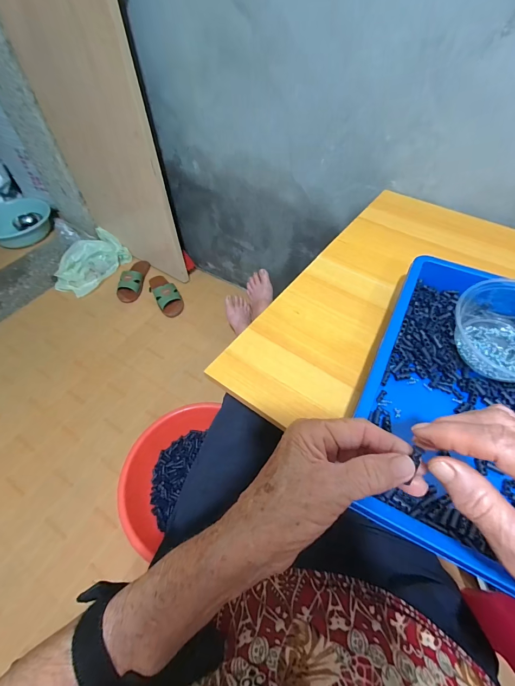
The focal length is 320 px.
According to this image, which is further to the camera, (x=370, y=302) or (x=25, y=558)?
(x=25, y=558)

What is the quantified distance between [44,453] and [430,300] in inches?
38.97

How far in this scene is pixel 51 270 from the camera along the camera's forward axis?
1.305 m

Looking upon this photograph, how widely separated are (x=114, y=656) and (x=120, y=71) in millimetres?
1010

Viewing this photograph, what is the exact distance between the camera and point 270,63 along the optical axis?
650 mm

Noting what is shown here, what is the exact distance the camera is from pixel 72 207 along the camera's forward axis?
131.9 centimetres

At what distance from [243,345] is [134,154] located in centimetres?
76.8

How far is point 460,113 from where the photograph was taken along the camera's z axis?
547mm

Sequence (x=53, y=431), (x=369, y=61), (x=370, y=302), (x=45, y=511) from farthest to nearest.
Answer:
1. (x=53, y=431)
2. (x=45, y=511)
3. (x=369, y=61)
4. (x=370, y=302)

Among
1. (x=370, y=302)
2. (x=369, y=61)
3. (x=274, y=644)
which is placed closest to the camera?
(x=274, y=644)

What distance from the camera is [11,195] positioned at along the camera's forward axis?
1.478 metres

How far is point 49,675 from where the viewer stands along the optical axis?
0.619 feet

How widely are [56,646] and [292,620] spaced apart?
6.13 inches

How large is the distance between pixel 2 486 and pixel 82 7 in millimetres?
1130

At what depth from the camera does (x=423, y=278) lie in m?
0.466

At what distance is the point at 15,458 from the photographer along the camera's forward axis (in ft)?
2.817

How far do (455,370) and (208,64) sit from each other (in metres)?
0.811

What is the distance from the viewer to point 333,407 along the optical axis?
0.385 metres

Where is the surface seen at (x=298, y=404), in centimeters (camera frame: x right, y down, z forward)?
(5.2, 7.7, 39.6)

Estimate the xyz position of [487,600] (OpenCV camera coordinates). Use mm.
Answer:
(223, 250, 309)

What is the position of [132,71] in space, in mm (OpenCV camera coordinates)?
(-287, -620, 727)

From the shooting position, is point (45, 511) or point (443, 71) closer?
point (443, 71)
